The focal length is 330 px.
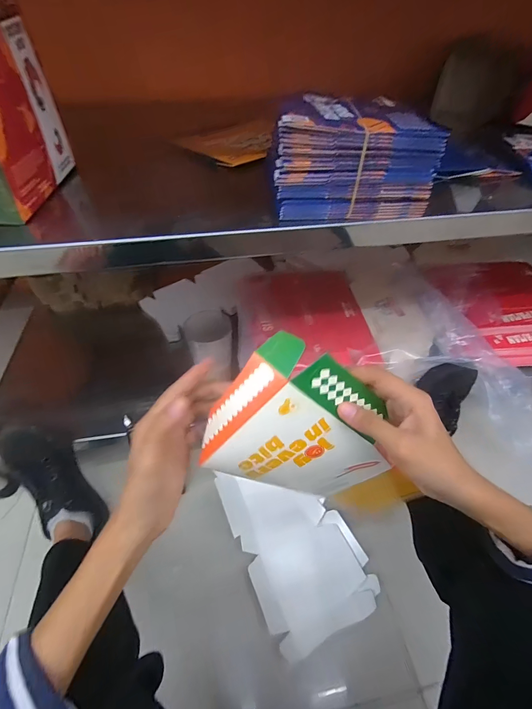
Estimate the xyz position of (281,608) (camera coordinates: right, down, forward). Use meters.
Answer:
(0.023, 0.388, 0.507)

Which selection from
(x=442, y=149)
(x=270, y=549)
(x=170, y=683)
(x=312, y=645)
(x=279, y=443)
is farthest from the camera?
(x=270, y=549)

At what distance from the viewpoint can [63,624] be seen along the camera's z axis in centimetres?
20.6

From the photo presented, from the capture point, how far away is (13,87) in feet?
1.048

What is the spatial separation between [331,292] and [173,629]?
63.8 centimetres

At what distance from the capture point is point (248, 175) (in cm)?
59.2

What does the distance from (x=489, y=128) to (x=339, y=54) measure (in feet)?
0.921

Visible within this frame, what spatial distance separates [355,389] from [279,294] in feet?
1.545

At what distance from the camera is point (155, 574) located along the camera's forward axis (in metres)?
0.488

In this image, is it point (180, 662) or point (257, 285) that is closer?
point (180, 662)

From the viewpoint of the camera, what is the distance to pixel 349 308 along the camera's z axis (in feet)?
2.240

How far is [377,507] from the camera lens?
0.575m

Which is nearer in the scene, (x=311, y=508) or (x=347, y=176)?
(x=347, y=176)

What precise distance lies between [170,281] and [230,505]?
0.546m

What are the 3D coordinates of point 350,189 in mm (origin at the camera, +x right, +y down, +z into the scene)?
(89, -174, 348)

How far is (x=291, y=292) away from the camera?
71.4 cm

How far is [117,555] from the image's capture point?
0.742 ft

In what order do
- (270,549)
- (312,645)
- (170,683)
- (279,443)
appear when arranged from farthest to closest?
(270,549), (312,645), (170,683), (279,443)

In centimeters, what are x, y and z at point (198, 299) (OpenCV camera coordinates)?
(-17.8, -14.4, 87.4)

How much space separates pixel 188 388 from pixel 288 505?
426 mm

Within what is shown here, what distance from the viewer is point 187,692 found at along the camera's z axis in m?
0.435

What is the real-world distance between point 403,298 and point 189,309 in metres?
0.521

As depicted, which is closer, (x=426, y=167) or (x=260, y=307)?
(x=426, y=167)
